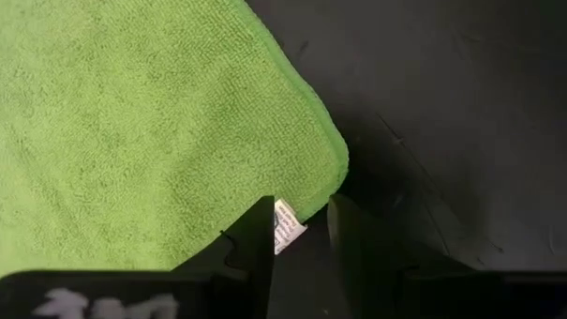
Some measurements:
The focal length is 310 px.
### Where is the green towel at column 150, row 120 relative to my fingertips, in my own frame?
[A] left 7.4 cm, then up 1.7 cm, then forward 5.9 cm
[B] right 7.4 cm, then up 1.7 cm, then forward 5.9 cm
A

